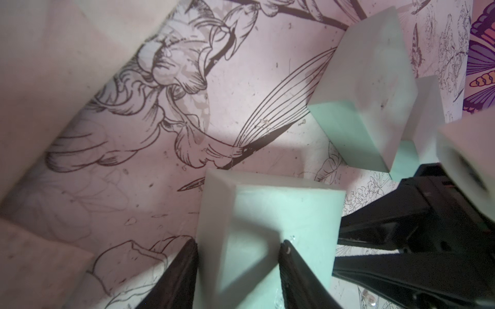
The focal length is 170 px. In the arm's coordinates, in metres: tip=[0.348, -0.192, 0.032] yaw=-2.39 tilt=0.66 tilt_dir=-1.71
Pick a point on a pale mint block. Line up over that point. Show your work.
Pale mint block: at (361, 107)
Going straight down, the gripper lands at: (239, 249)
Offset right in the picture ≈ 0.091 m
Offset up in the picture ≈ 0.078 m
Picture right, in the arm's axes = (cos(yaw), sin(yaw)) = (cos(-2.39), sin(-2.39)) = (-0.731, -0.683)
Picture up, in the arm's axes = (-sin(yaw), cos(yaw)) = (0.683, -0.731)
Move = offset right · picture right + offset up · picture up = 0.091 · (-0.731, -0.683) + 0.078 · (0.683, -0.731) = (-0.013, -0.119) m
Goal = tip + move = (0.348, -0.192) + (-0.013, -0.119) = (0.335, -0.311) m
Distance to move = √((-0.013)² + (-0.119)²) = 0.120 m
Lined up before the move (within 0.02 m)? 0.120 ≥ 0.02, so no
